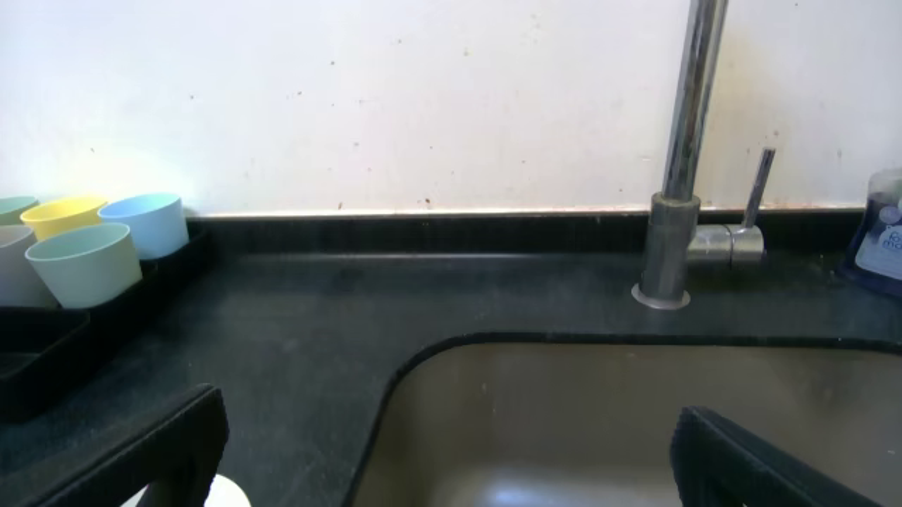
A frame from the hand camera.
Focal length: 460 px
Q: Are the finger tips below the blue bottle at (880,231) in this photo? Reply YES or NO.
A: YES
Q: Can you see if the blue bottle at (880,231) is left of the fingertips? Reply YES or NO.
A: NO
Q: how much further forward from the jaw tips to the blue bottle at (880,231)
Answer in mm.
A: 274 mm
